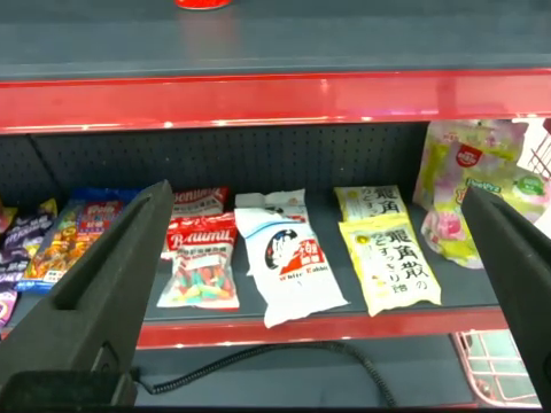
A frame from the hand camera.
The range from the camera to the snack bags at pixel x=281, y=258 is 58.7 centimetres.
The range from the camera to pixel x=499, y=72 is 29.0 centimetres.
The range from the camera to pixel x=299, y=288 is 55.6 centimetres.
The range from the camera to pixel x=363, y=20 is 37.0 centimetres.
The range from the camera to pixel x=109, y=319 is 8.5 centimetres.
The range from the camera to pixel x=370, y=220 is 66.5 centimetres.
